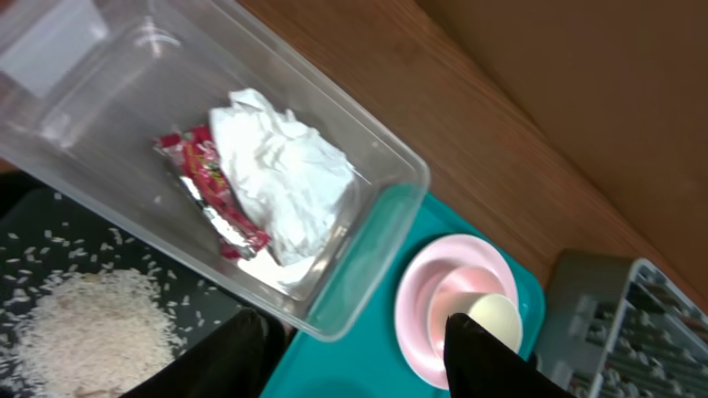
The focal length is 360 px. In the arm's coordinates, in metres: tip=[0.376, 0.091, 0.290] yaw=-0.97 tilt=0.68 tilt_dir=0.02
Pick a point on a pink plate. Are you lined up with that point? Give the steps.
Pink plate: pixel (458, 250)
Going straight down, the gripper lands at: (238, 258)
Error right in the picture ~ 0.265 m
Error up in the picture ~ 0.005 m
Picture right, in the arm's axes = (cos(yaw), sin(yaw)) = (cos(-0.97), sin(-0.97)) = (0.565, -0.825)
Picture up, in the arm's axes = (-sin(yaw), cos(yaw)) = (0.825, 0.565)
Move = error right * picture right + error up * picture up = 0.265 * (0.565, -0.825) + 0.005 * (0.825, 0.565) = (0.154, -0.216) m
Goal = tip + move = (0.376, 0.091) + (0.154, -0.216) = (0.530, -0.125) m
Distance to move = sqrt(0.154**2 + (-0.216)**2) = 0.265 m
Lined up (within 0.02 m)? 0.265 >= 0.02, so no
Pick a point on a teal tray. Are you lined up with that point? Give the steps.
Teal tray: pixel (355, 366)
Going straight down, the gripper lands at: (238, 258)
Error right in the picture ~ 0.132 m
Error up in the picture ~ -0.126 m
Picture right, in the arm's axes = (cos(yaw), sin(yaw)) = (cos(-0.97), sin(-0.97)) = (0.565, -0.825)
Picture up, in the arm's axes = (-sin(yaw), cos(yaw)) = (0.825, 0.565)
Move = error right * picture right + error up * picture up = 0.132 * (0.565, -0.825) + (-0.126) * (0.825, 0.565) = (-0.029, -0.180) m
Goal = tip + move = (0.376, 0.091) + (-0.029, -0.180) = (0.347, -0.089) m
Distance to move = sqrt((-0.029)**2 + (-0.180)**2) = 0.182 m
Lined up (within 0.02 m)? 0.182 >= 0.02, so no
